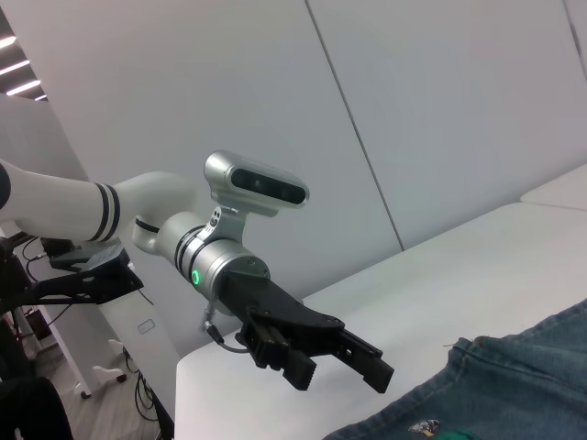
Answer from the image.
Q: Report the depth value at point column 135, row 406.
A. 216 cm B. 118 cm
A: A
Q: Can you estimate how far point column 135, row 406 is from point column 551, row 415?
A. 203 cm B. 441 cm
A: A
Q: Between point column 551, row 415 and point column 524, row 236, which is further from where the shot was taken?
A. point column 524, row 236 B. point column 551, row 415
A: A
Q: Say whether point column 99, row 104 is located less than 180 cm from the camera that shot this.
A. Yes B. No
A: A
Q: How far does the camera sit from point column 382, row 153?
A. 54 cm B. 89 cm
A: B
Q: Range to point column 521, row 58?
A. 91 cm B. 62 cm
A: A
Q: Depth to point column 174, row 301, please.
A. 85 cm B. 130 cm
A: A
